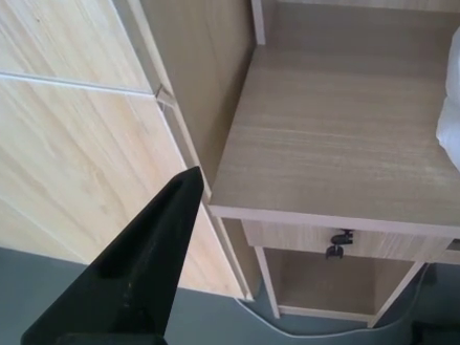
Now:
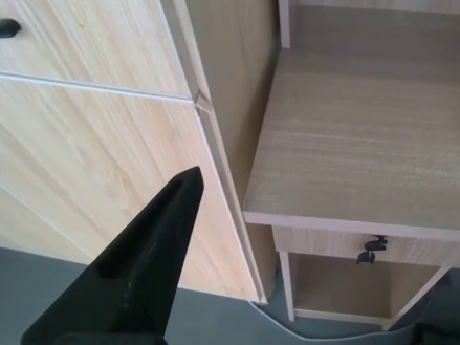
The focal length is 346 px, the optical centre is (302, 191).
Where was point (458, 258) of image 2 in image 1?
[428, 252]
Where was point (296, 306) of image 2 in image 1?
[279, 303]
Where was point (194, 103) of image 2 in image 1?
[155, 97]
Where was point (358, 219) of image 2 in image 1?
[322, 213]
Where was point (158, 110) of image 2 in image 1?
[122, 105]
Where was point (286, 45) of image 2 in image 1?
[261, 42]
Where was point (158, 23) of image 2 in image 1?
[111, 18]
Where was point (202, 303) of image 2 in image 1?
[189, 300]
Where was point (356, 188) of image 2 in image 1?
[322, 182]
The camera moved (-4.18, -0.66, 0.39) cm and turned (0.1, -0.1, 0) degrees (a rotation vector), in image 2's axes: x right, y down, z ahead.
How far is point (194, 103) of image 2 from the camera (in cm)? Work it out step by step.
Same point in image 1: (155, 97)
Lens distortion: small
Without the rotation = (155, 97) rotated by (-0.1, 0.1, 0) degrees = (156, 98)
Shift in x = 156 - 194 = -38 px
Pixels from centre = 156 - 302 = -146 px
Depth = (focal length * move right - pixels from centre * move ahead) / shift = (346 * (-4.18) - (-146) * 0.39) / (-38) = (-1446.28 - (-56.94)) / (-38) = -1389.34 / (-38) = 36.6 cm
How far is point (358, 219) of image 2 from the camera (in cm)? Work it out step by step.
Same point in image 1: (322, 213)
Lens distortion: small
Without the rotation = (322, 213) rotated by (-0.1, 0.1, 0) degrees = (323, 214)
Shift in x = 323 - 358 = -35 px
Pixels from centre = 323 - 302 = 21 px
Depth = (focal length * move right - pixels from centre * move ahead) / shift = (346 * (-4.18) - 21 * 0.39) / (-35) = (-1446.28 - 8.19) / (-35) = -1454.47 / (-35) = 41.6 cm
